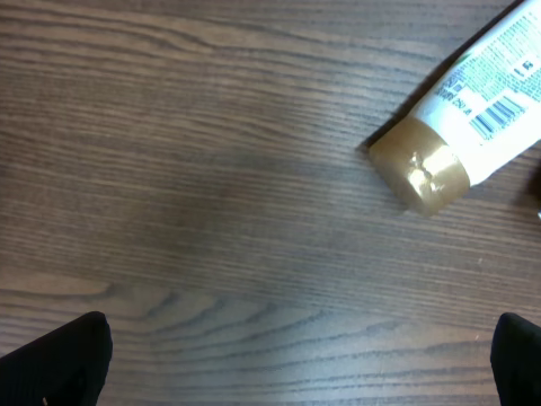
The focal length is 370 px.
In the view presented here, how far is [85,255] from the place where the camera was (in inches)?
9.40

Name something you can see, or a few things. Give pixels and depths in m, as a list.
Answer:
- white tube [497,95]: 0.164 m

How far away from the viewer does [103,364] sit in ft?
0.32

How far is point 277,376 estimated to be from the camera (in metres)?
0.24

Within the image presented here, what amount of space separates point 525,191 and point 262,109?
163mm

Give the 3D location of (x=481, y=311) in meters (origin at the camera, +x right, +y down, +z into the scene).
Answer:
(0.133, 0.068, 0.220)

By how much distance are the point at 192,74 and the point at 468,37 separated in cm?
15.7

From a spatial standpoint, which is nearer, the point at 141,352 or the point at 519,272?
the point at 519,272

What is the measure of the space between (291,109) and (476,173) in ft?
0.34

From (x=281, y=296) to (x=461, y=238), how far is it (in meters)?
0.12

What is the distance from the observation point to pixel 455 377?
0.23 metres

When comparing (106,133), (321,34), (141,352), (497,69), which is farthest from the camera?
(141,352)

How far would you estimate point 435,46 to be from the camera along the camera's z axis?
199 mm

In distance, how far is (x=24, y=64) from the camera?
0.22m

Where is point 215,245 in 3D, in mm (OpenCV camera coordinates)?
(-33, 26, 229)

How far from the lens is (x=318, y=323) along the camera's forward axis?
0.758 feet

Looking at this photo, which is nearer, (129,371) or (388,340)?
(388,340)

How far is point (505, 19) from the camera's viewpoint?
175mm
